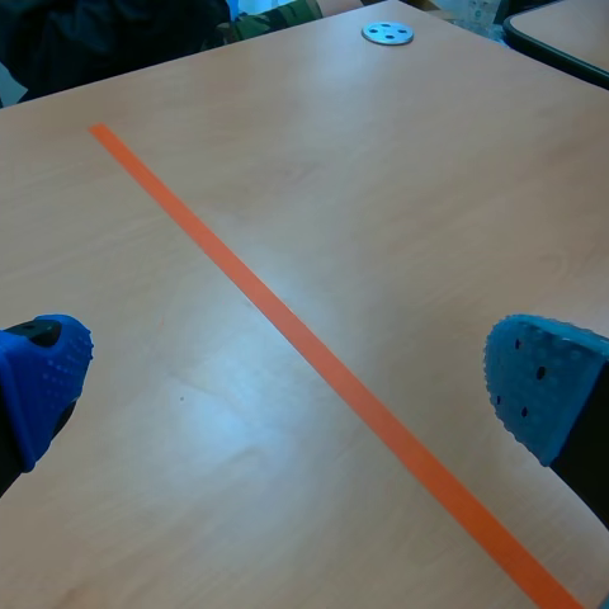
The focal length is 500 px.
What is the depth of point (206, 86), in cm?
58.5
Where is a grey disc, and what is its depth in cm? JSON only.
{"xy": [381, 32], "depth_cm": 69.0}
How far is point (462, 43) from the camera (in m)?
0.675
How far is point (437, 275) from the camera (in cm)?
41.2
